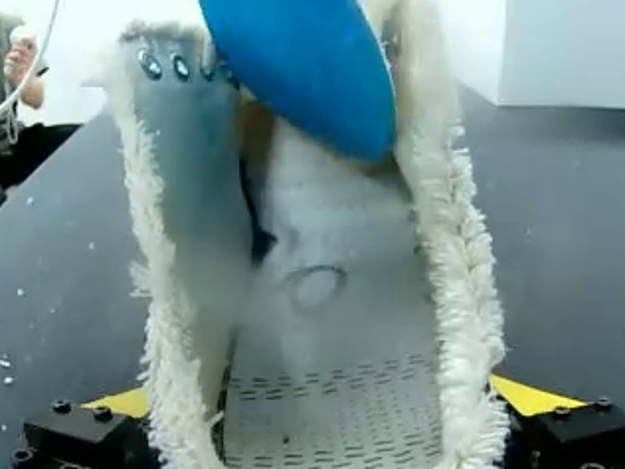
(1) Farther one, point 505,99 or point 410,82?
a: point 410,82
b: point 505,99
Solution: b
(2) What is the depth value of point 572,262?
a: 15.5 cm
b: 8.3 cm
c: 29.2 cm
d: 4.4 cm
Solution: a
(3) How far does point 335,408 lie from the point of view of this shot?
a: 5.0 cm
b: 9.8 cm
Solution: b
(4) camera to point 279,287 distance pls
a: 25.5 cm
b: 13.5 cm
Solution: b
